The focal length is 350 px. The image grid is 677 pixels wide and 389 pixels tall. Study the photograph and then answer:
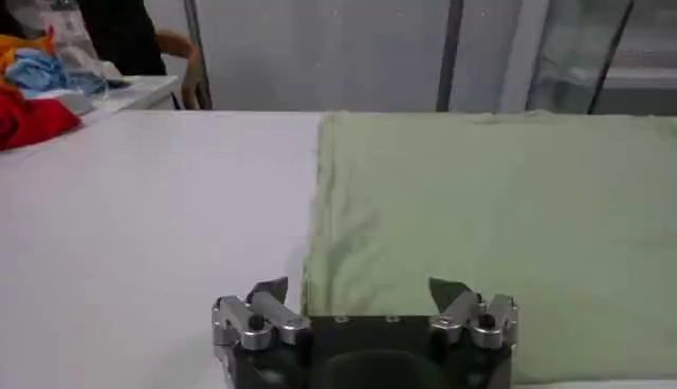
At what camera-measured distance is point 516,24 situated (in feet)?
5.273

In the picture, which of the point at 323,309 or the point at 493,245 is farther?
the point at 493,245

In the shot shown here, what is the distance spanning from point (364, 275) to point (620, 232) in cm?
24.4

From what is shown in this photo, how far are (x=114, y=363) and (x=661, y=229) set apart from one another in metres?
0.451

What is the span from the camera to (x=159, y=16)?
167.2cm

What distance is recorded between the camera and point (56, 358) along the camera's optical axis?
0.209 meters

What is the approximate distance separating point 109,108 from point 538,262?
0.725 metres

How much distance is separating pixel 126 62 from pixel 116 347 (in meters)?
0.963

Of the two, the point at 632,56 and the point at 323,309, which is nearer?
the point at 323,309

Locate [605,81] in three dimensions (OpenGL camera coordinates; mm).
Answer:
(871, 383, -1133)

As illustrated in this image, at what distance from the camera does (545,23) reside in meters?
1.366

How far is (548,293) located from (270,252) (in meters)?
0.215

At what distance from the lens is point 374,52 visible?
5.597 feet

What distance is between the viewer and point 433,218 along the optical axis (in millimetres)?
333

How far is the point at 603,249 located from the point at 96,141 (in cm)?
62.1

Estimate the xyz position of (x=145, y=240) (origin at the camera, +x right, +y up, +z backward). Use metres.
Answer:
(-0.171, -0.037, -0.305)

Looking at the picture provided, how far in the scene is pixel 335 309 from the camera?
239 mm

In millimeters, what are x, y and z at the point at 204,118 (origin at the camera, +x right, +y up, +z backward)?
(-225, 134, -581)

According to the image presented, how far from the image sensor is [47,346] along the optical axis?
217 millimetres

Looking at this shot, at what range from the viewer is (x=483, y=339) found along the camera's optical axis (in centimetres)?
12.4

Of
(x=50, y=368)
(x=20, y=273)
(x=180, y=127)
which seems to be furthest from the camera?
(x=180, y=127)

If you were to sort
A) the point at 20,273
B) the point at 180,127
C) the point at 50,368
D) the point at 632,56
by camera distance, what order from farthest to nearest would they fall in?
the point at 632,56 → the point at 180,127 → the point at 20,273 → the point at 50,368

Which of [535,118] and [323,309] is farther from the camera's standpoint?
[535,118]
